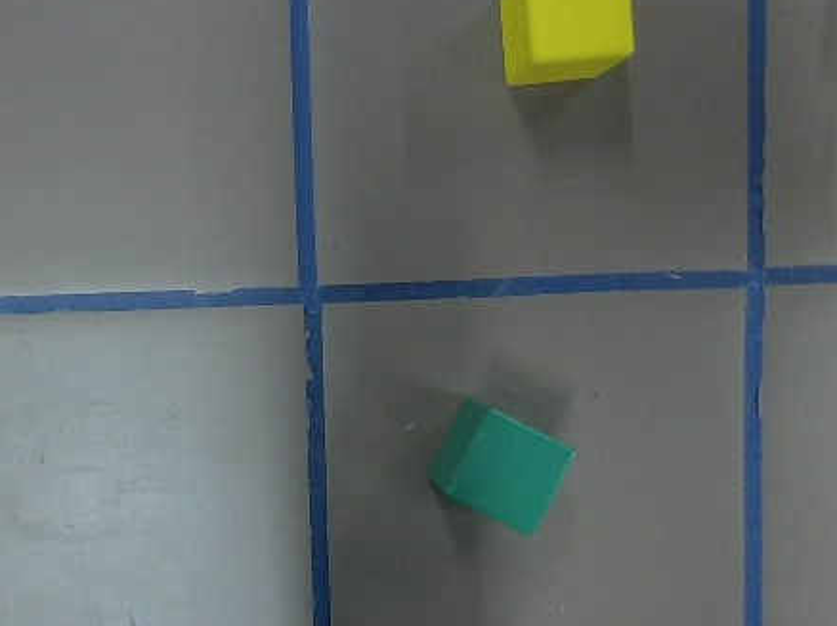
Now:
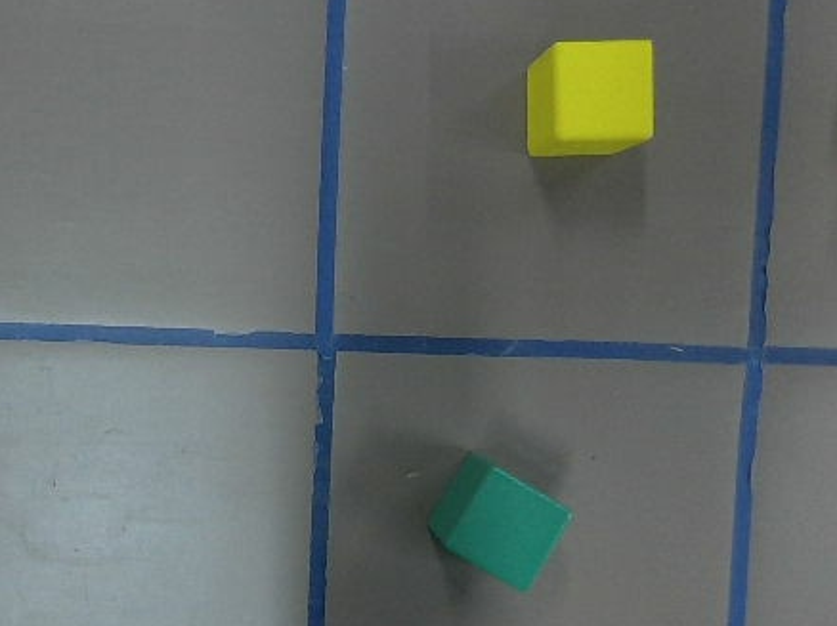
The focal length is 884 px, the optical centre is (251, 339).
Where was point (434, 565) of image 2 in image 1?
[438, 517]
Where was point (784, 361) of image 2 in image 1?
[786, 282]
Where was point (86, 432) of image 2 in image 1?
[71, 404]
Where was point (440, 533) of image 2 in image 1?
[440, 481]
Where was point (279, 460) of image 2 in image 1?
[272, 420]
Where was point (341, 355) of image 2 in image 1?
[327, 308]
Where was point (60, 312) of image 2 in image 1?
[34, 283]
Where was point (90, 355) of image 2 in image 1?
[69, 326]
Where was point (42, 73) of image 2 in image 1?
out of view
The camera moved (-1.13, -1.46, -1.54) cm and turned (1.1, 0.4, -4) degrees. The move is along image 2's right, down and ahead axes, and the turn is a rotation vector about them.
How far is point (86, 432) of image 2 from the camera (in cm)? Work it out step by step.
Same point in image 1: (71, 404)
Lens distortion: small
With the camera's turn undone = (71, 404) rotated by (-1.1, -0.4, 4) degrees = (60, 408)
Parallax in x = 60 − 86 = -26 px
Pixels from centre = 60 − 251 = -191 px
Depth = (focal length × move right − pixels from centre × move ahead) / parallax = (884 × (-1.13) − (-191) × (-1.54)) / (-26) = (-998.92 − 294.14) / (-26) = -1293.06 / (-26) = 49.7 cm
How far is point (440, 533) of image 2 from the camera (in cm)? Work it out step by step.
Same point in image 1: (440, 481)
Lens distortion: small
With the camera's turn undone = (440, 481) rotated by (-1.1, -0.4, 4) degrees = (423, 511)
Parallax in y = 511 − 533 = -22 px
Pixels from centre = 511 − 339 = 172 px
Depth = (focal length × move down − pixels from centre × move ahead) / parallax = (884 × (-1.46) − 172 × (-1.54)) / (-22) = (-1290.64 − (-264.88)) / (-22) = -1025.76 / (-22) = 46.6 cm
